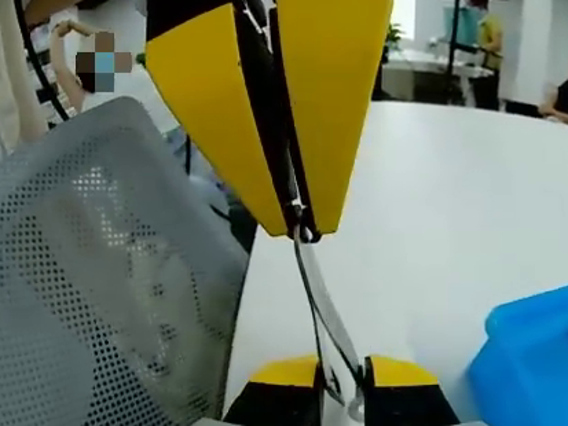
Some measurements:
Q: What's the camera depth reading for the table located at x=491, y=193?
1: 26.7 cm
2: 48.1 cm
A: 1: 26.7 cm
Q: Say whether the spot at pixel x=526, y=142 sits closer to the lens than the spot at pixel x=112, y=122 does.
1: No
2: Yes
A: 1: No
Q: What's the front-to-back distance from the spot at pixel x=128, y=265 to the spot at pixel x=488, y=70, relative to the camera?
1: 137.5 cm
2: 480.7 cm
3: 257.1 cm
A: 1: 137.5 cm
Q: i need the depth for the spot at pixel x=473, y=76
1: 153.5 cm
2: 239.0 cm
A: 1: 153.5 cm
